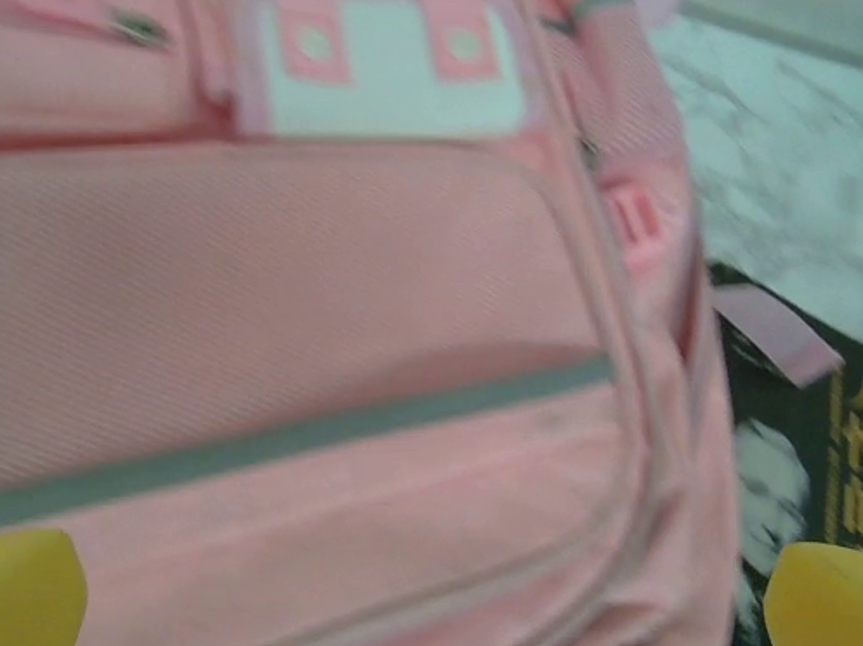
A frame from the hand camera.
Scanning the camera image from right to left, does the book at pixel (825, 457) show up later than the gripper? no
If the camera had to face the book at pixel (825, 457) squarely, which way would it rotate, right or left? right
